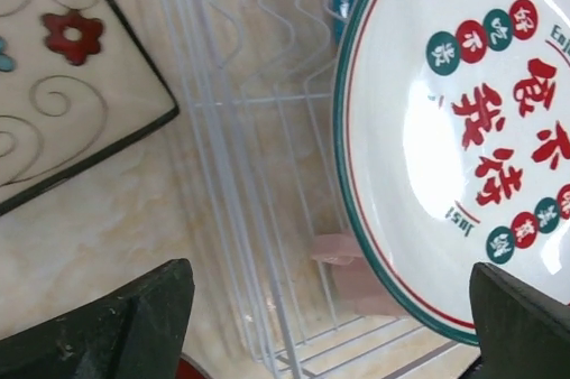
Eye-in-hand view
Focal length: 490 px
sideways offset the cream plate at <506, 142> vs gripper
3.3 inches right

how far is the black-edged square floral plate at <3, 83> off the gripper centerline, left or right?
8.0 inches left

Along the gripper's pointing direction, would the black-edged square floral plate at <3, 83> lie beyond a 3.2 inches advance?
yes

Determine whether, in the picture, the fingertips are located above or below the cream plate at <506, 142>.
below

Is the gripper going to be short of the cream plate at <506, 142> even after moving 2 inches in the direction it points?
yes

